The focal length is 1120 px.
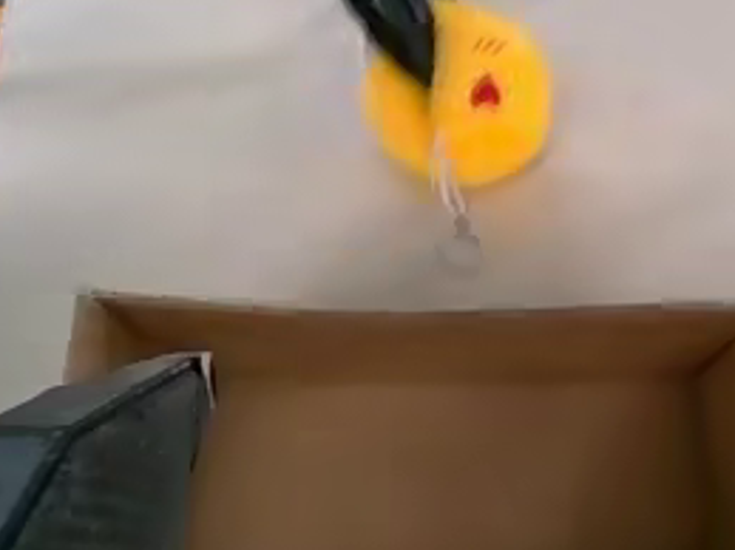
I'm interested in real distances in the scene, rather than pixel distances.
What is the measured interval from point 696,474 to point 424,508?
0.236 feet

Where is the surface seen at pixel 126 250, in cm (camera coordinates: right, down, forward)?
(-7.6, -0.8, 37.7)

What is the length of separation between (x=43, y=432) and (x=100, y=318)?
6.66 inches

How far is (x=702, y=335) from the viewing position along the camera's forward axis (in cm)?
26.6

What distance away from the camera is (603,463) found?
0.956 ft

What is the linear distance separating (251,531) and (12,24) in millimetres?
277

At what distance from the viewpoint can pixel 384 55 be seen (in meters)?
0.363

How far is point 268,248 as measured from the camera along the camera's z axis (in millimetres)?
372

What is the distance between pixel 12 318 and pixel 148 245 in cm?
4.7

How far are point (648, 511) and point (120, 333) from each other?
0.451ft

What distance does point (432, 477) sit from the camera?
295mm

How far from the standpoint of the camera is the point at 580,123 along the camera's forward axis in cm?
42.6

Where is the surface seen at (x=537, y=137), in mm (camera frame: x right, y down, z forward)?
(58, -47, 380)

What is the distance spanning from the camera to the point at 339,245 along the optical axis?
0.371m

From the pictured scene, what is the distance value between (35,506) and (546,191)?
0.335m

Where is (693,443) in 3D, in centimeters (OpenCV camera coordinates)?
(8.7, 4.5, 29.0)

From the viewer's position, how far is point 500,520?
0.287 metres

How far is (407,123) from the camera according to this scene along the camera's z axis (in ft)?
1.230
